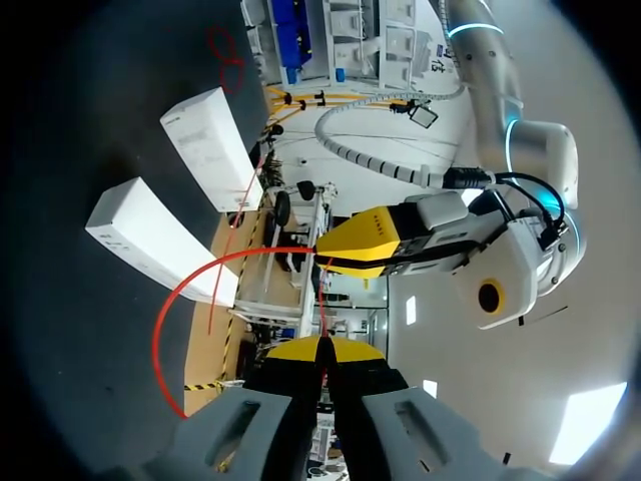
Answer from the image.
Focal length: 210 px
From the look of it, the spot at (338, 201) is 3.66m from the camera.
Relative to the camera, the spot at (300, 310) is deeper than the spot at (230, 296) by 1.41m.
The image puts the spot at (273, 242) at a depth of 2.54m.
From the look of it, the spot at (155, 220) is 0.18m from the camera.
The spot at (397, 197) appears at a camera distance of 3.45m.
The spot at (322, 248) appears at a camera distance of 0.13m.
